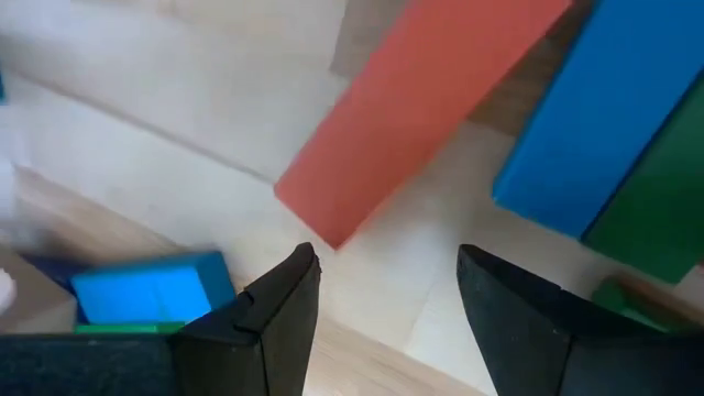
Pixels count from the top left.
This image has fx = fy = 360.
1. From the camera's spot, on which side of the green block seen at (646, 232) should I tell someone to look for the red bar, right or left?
left
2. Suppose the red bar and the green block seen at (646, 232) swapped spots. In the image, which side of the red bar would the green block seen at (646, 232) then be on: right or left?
left
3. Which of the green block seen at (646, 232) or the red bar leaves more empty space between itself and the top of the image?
the green block
